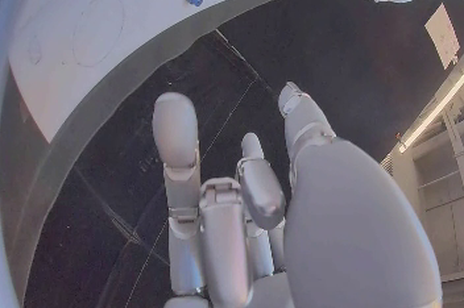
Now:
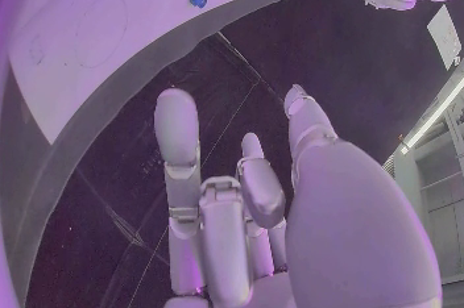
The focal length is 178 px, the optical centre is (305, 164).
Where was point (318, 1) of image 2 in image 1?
[316, 0]
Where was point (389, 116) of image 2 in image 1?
[386, 114]
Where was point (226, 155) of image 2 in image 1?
[223, 152]
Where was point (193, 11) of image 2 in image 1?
[189, 9]
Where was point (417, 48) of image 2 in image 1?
[414, 46]
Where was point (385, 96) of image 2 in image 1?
[383, 95]
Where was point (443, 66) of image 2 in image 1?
[441, 65]
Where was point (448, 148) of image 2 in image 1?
[446, 147]
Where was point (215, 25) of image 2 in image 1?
[212, 23]
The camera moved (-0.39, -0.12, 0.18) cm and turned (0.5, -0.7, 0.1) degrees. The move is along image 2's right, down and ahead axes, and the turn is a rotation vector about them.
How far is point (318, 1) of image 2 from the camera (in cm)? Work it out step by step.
Match in image 1: (316, 0)
Lens distortion: too large to triangulate
Depth by eye: about 79.9 cm
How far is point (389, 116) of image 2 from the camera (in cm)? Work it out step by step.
Match in image 1: (386, 114)
Lens distortion: too large to triangulate
Depth by eye: about 107.6 cm
